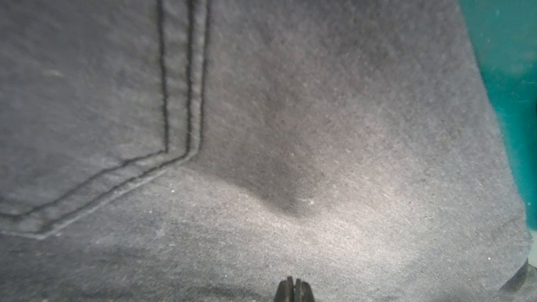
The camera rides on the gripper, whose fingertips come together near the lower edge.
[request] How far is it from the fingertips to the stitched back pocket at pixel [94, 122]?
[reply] around 98 mm
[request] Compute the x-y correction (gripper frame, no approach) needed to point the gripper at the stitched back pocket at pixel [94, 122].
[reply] left 67 mm, then up 72 mm
